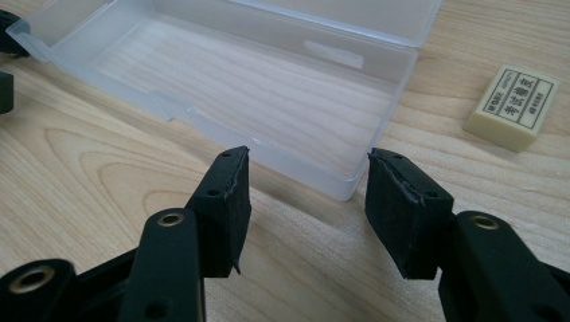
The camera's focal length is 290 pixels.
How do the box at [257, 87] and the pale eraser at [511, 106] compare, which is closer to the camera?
That would be the pale eraser.
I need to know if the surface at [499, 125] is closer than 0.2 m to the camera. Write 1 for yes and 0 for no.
1
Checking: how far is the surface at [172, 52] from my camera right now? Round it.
The surface at [172, 52] sits about 17 cm away.
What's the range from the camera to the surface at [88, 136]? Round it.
I'd estimate 14 cm.
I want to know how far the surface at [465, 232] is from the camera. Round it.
I'd say 6 cm.
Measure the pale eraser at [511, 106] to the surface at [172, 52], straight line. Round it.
Around 17 cm.
